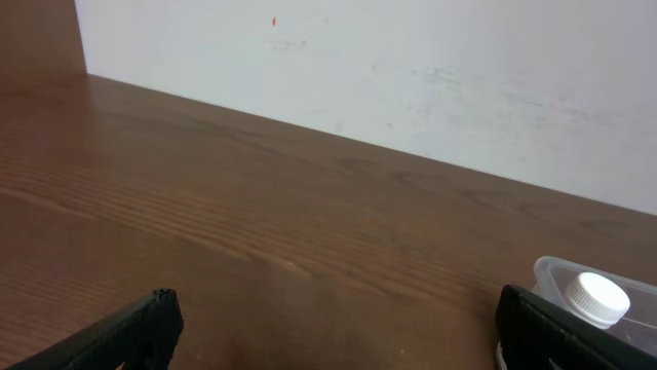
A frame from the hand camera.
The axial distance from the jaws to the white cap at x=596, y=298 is 8.4 centimeters.
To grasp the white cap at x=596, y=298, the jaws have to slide right.
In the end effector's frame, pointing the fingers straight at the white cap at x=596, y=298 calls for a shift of 16.7 centimeters to the right and 8.2 centimeters down.
